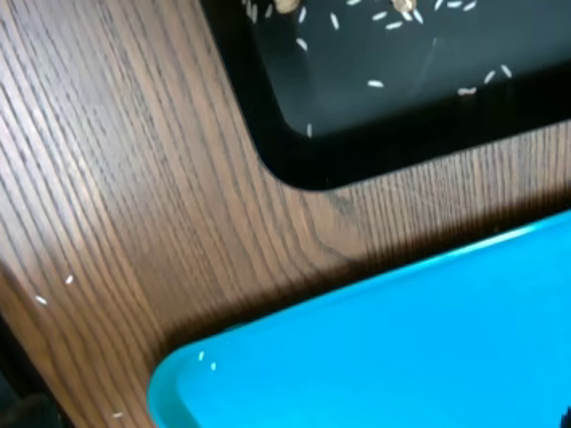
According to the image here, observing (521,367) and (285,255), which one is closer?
(285,255)

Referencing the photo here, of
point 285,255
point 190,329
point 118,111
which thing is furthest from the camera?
point 190,329

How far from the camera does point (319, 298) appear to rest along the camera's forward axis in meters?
0.273

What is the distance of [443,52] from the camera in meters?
0.227

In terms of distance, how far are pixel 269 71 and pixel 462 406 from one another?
23.6cm

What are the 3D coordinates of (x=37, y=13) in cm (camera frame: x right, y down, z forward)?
(-10.3, -8.4, 22.8)

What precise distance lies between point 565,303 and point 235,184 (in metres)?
0.195

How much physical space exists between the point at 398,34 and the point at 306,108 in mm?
50

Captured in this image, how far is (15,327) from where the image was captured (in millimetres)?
300

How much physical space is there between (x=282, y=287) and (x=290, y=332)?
0.030 m

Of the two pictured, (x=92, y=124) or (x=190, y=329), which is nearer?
(x=92, y=124)

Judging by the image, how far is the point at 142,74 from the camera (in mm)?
238

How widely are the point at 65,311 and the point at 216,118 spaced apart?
0.143 meters

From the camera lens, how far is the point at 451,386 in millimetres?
313

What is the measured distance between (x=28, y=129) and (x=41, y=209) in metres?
0.041

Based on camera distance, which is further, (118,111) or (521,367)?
(521,367)

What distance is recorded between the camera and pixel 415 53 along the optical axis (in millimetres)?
227

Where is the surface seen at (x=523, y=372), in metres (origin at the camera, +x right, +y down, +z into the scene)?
(0.146, 0.097, 0.307)

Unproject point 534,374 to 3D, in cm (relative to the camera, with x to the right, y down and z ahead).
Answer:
(15.3, 9.8, 30.7)

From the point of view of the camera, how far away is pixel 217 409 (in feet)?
1.059

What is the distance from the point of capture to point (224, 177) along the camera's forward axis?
258mm

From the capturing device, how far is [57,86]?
241 millimetres

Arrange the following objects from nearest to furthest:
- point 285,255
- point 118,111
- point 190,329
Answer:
1. point 118,111
2. point 285,255
3. point 190,329
